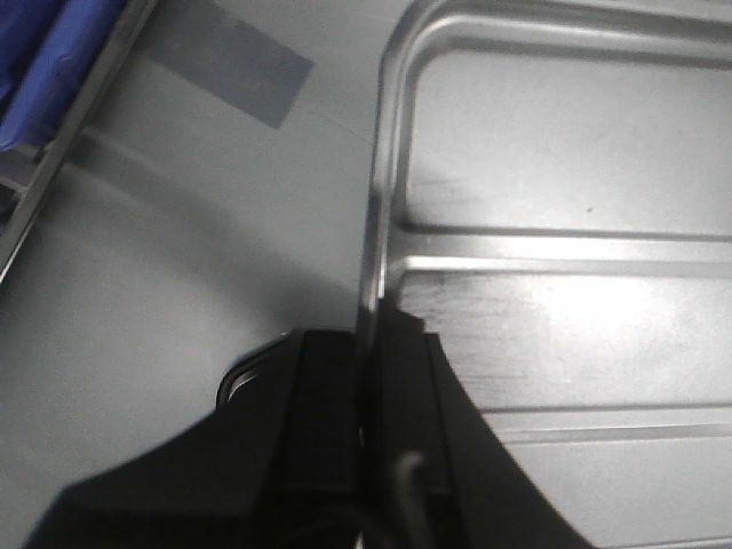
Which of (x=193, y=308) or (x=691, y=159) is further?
(x=193, y=308)

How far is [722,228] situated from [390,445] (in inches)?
5.36

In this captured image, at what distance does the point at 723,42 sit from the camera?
0.502 ft

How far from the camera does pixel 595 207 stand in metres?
0.16

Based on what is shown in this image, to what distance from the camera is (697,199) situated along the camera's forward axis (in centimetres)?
16.2

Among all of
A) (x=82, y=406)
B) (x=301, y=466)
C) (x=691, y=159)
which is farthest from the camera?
(x=82, y=406)

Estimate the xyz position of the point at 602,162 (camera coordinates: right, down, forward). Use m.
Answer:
(0.069, -0.024, 0.157)

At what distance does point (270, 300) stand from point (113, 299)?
269 mm

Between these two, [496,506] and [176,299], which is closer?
[496,506]

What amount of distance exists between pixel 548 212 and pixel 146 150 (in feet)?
3.00

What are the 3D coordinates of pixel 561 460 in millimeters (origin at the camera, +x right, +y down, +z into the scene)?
(63, 64, 172)

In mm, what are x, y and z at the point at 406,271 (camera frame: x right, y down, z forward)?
(14, 6, 150)

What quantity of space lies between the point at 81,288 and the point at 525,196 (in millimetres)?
977

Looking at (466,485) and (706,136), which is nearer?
(466,485)

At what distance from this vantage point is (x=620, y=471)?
176 millimetres

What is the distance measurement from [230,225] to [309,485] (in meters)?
0.92

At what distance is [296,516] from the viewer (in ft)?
0.25

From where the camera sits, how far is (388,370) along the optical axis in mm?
95

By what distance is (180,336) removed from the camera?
1.00 metres

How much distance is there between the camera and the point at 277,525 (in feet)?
0.24

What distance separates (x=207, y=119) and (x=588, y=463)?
2.956 ft

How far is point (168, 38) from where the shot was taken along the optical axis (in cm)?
94.7

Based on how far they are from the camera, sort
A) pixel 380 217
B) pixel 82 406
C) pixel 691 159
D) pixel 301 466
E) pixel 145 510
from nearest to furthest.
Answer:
pixel 145 510 < pixel 301 466 < pixel 380 217 < pixel 691 159 < pixel 82 406
